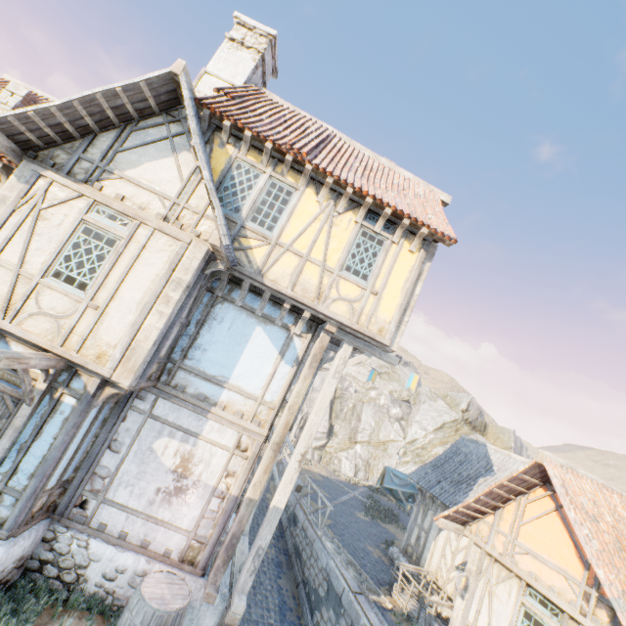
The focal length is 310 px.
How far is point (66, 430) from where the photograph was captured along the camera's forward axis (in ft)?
18.3

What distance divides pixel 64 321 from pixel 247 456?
451 centimetres

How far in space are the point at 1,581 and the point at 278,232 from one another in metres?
7.97

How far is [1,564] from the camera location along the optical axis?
16.5 feet

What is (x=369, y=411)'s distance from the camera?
1565 inches

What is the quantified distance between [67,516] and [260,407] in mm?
4213

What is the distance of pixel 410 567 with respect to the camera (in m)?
11.4

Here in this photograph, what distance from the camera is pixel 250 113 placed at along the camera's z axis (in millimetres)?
7926

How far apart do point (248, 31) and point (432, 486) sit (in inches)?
736

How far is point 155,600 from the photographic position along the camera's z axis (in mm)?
5293

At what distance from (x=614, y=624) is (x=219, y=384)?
9.36 metres

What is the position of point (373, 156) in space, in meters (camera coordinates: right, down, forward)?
(1.97, -5.14, 10.24)

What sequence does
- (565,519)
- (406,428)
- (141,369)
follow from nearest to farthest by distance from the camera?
(141,369) → (565,519) → (406,428)

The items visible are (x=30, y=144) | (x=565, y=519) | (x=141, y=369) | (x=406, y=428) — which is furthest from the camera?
(x=406, y=428)

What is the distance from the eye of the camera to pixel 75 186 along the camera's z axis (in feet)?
20.3

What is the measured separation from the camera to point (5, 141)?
236 inches

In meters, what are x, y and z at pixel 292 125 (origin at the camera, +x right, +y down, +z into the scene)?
(-0.57, -5.33, 8.91)

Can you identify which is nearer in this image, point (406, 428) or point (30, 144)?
point (30, 144)

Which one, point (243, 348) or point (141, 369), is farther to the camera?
point (243, 348)

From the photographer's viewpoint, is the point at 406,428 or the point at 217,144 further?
the point at 406,428

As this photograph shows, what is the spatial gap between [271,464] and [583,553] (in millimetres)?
7420

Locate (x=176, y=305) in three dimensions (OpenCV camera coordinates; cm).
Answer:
(-266, -14, 609)

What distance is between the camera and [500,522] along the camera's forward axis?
8.92 metres
